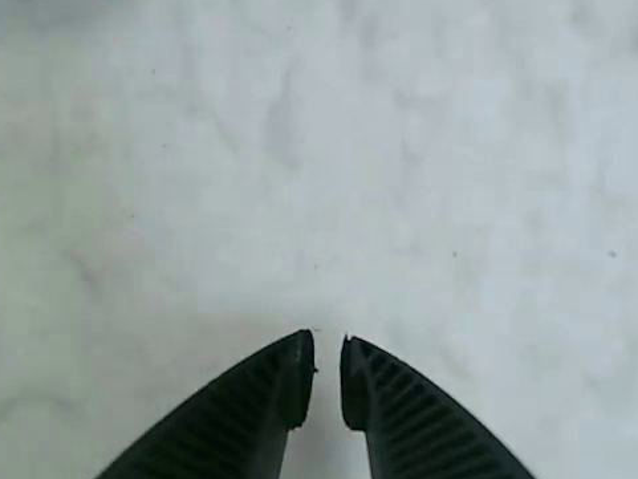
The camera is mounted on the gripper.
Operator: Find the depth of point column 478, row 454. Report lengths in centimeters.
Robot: I'd estimate 9.3 cm.
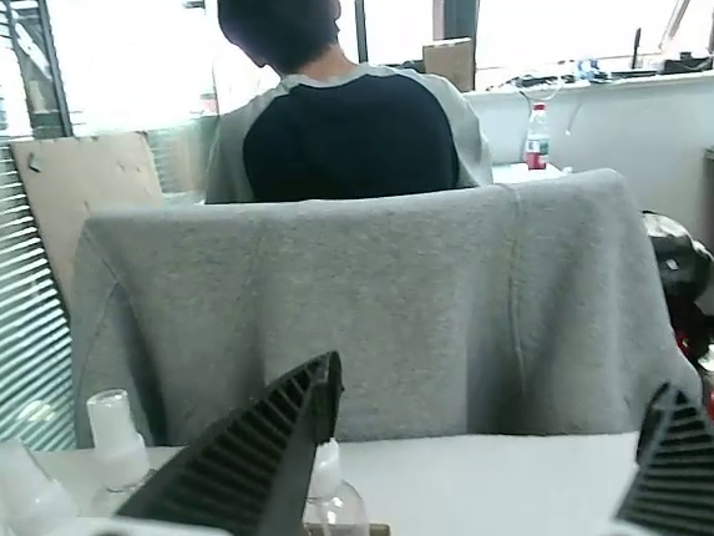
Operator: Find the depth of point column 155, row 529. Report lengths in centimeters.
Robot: I'd estimate 7.7 cm.
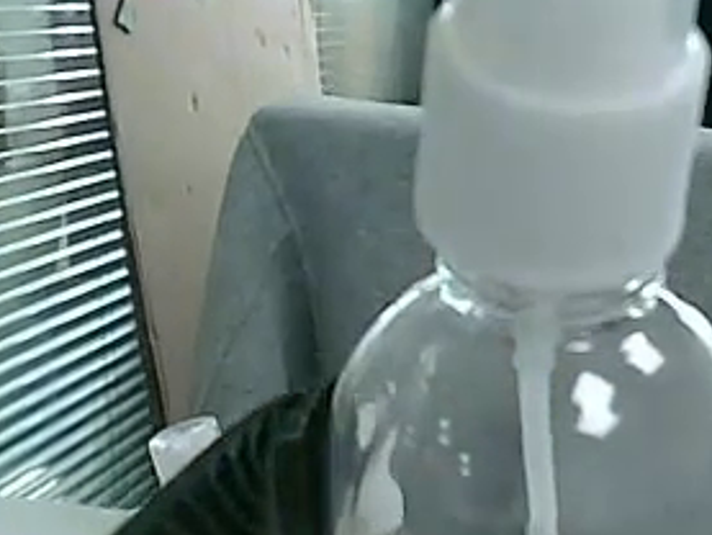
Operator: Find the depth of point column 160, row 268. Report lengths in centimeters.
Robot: I'd estimate 140.0 cm.
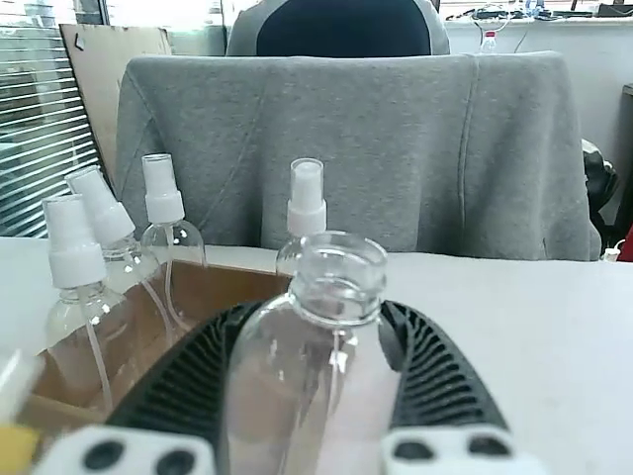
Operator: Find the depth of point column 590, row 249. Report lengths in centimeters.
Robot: I'd estimate 51.0 cm.
